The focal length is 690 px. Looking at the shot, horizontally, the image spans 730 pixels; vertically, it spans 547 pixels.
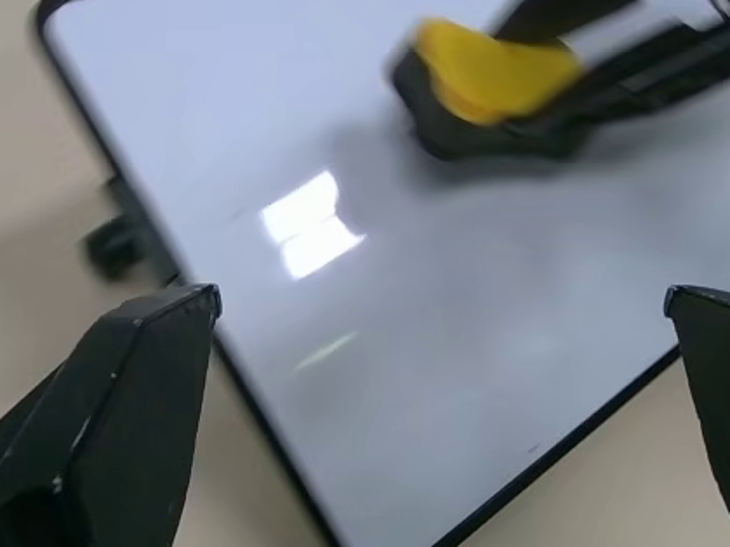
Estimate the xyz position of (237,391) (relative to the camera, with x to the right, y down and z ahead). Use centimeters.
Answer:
(-3.5, 3.2, 19.2)

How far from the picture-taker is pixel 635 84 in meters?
0.170

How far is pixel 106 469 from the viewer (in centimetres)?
6.7

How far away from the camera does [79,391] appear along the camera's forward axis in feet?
0.224

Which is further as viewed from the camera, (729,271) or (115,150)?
(729,271)

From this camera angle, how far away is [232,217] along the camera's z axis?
200 millimetres

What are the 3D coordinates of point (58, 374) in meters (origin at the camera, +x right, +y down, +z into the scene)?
(-0.031, 0.010, 0.071)

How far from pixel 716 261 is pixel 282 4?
7.21 inches

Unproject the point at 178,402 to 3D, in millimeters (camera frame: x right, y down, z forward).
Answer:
(-23, 16, 87)

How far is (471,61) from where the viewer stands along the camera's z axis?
0.626 ft

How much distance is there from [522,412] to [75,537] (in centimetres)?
17.3

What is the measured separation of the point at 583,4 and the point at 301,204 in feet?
0.329

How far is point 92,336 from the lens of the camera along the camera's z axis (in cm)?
7.7

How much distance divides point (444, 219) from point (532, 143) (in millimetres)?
42

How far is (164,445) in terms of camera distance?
0.267 ft

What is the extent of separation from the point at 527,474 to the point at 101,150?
6.27 inches

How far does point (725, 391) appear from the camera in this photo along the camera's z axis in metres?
0.089

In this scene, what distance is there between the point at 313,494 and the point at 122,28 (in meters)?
0.145

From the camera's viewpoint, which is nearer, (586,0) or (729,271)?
(586,0)

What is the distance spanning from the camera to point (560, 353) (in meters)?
0.225
